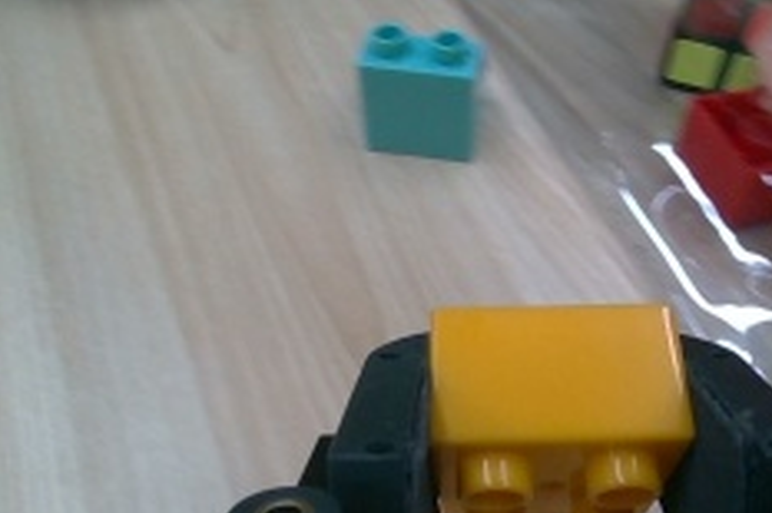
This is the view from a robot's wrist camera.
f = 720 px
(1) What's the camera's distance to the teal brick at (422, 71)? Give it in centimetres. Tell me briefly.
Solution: From where the picture was taken, the teal brick at (422, 71) is about 18.7 cm away.
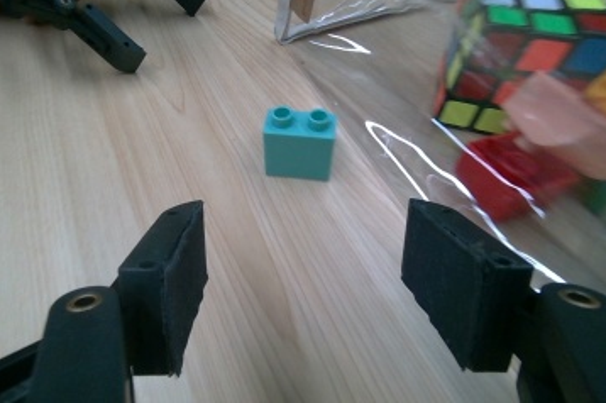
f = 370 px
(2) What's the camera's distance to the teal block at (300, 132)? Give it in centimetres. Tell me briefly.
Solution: From where the picture was taken, the teal block at (300, 132) is about 15.9 cm away.
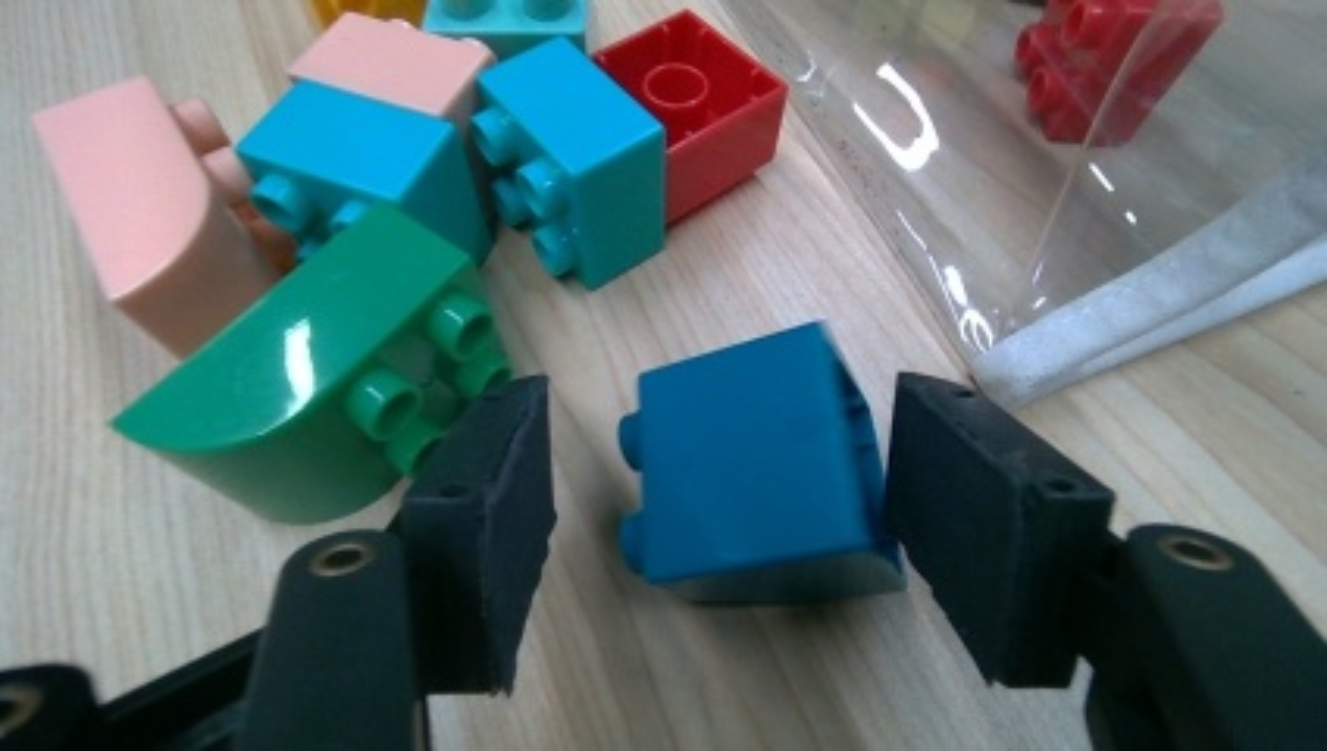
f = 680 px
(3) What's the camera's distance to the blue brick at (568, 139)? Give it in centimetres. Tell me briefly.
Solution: From where the picture was taken, the blue brick at (568, 139) is about 11.2 cm away.
